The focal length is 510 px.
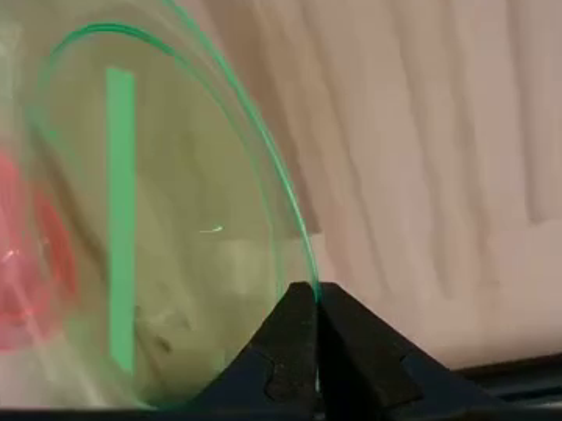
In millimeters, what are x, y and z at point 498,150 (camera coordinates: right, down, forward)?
(121, -33, 283)

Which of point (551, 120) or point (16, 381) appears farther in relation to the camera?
point (16, 381)

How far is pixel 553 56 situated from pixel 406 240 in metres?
0.126

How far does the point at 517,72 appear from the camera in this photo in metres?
0.265

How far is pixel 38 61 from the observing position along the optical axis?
0.915ft

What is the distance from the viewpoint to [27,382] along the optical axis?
38.2cm

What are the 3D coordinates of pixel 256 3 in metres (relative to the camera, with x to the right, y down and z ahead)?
(-0.013, -0.105, 0.258)

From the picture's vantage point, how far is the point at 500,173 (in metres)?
0.288

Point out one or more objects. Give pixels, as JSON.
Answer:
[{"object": "translucent yellow-green round plate", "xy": [142, 228]}]

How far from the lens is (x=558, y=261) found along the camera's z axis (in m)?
0.309

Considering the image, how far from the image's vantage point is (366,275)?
324 mm

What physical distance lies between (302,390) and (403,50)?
9.28 inches

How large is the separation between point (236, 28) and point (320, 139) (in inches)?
2.96

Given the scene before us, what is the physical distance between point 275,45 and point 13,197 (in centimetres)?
18.9

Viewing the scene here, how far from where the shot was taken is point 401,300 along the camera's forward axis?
32.9 cm

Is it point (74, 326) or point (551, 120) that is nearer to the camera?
point (551, 120)

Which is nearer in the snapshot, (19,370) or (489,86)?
(489,86)

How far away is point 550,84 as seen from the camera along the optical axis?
0.876ft
